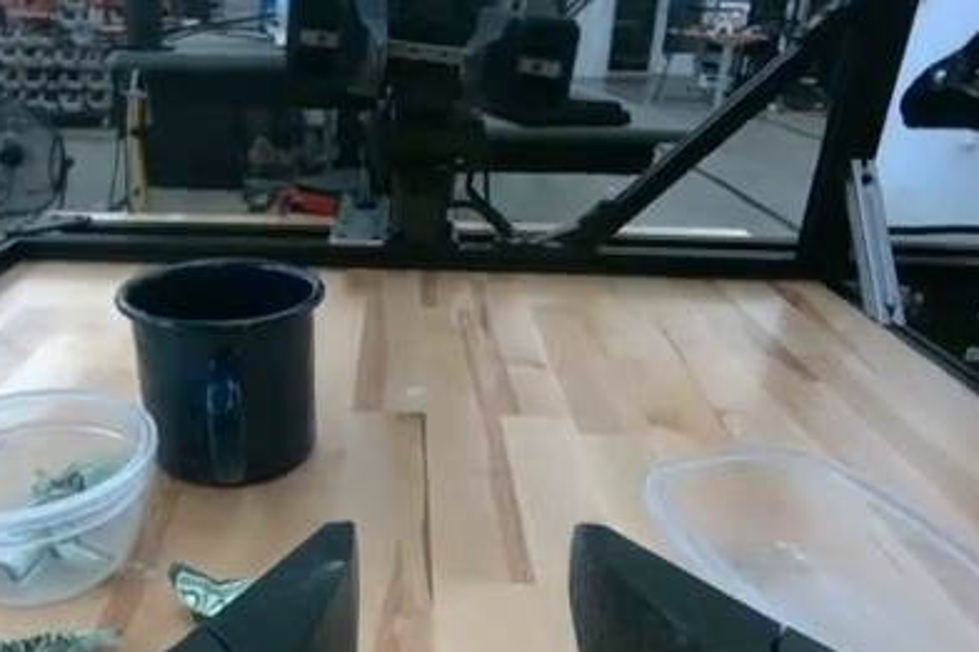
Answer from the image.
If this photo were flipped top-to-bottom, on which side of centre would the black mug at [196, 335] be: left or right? left
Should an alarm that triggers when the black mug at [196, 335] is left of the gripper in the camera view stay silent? no
